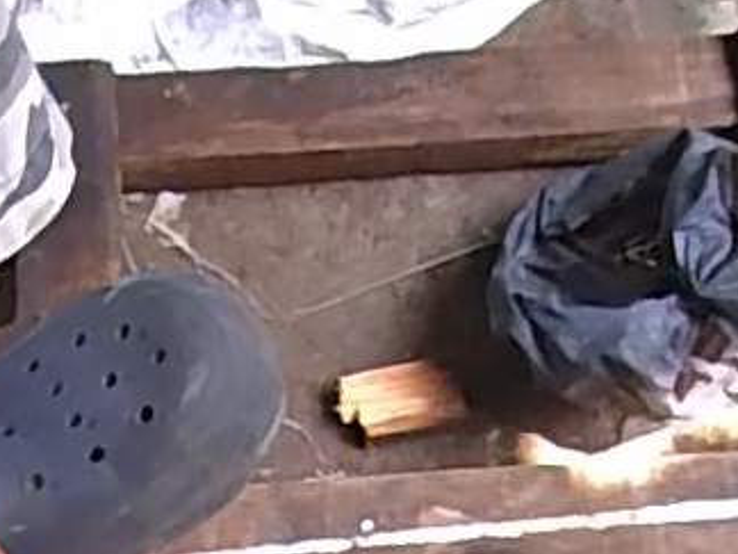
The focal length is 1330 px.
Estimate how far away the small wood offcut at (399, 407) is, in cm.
77.0
